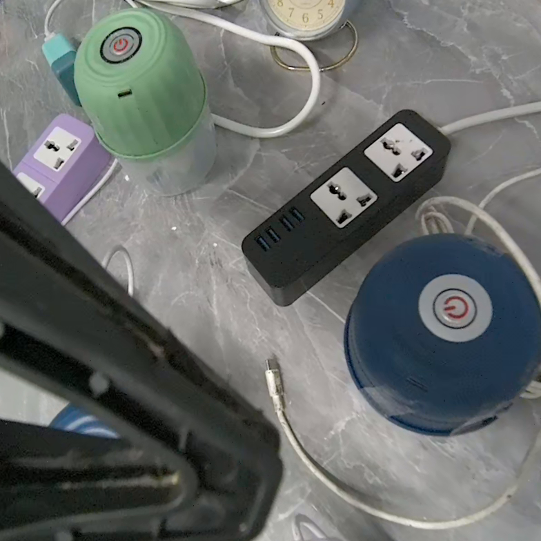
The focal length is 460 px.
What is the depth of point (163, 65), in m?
0.30
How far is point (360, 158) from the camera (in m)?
0.33
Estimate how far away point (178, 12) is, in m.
0.46
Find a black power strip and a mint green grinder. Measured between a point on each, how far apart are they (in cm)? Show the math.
Black power strip: at (393, 168), depth: about 32.6 cm
Mint green grinder: at (140, 81), depth: about 29.6 cm
Offset across the image: about 17.8 cm
Depth offset = 32.6 - 29.6 = 3.0 cm
Straight-line distance = sqrt(offset across the image^2 + depth offset^2) = sqrt(17.8^2 + 3.0^2) = 18.1 cm
